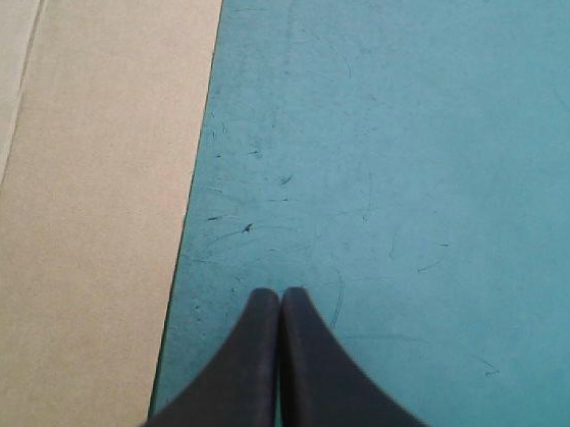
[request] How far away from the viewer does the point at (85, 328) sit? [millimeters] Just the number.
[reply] 247
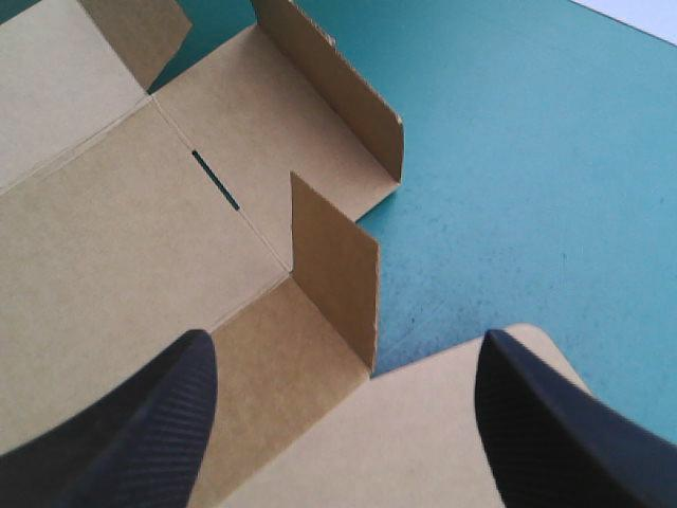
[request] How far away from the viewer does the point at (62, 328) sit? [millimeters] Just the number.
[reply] 350
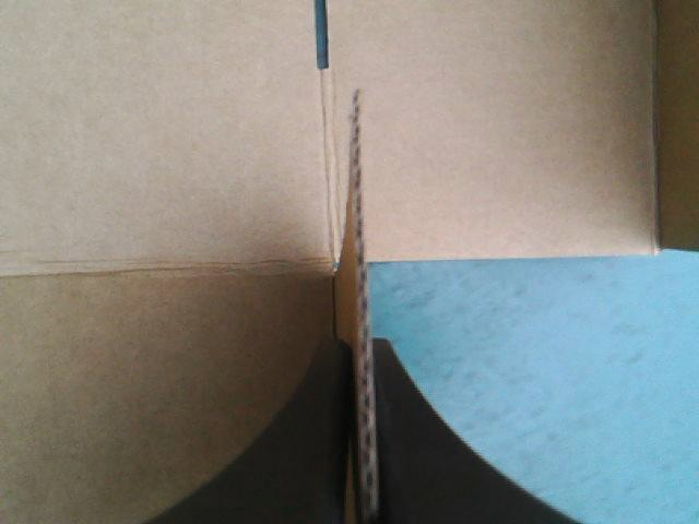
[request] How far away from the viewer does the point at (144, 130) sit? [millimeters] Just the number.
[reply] 162
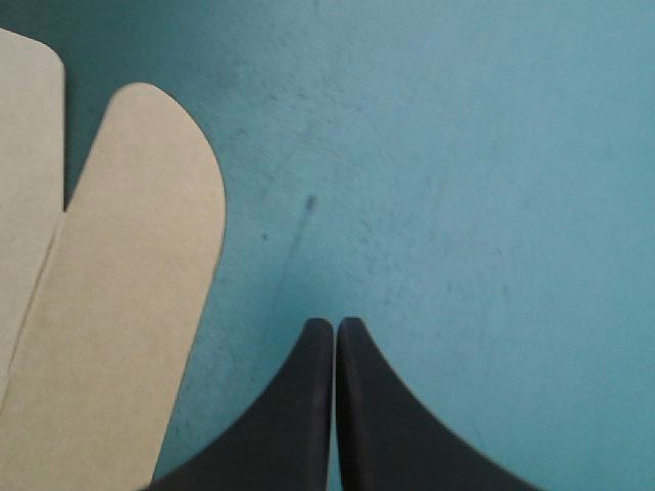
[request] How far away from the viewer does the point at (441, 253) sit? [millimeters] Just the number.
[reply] 346
